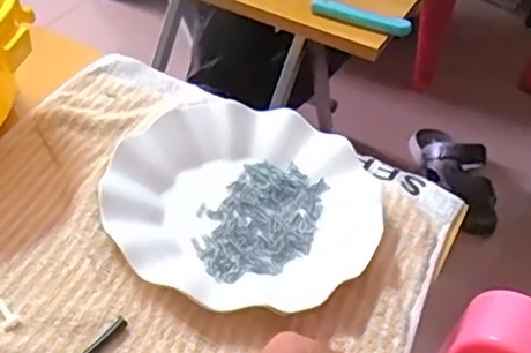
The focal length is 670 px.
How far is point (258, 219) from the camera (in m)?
0.443
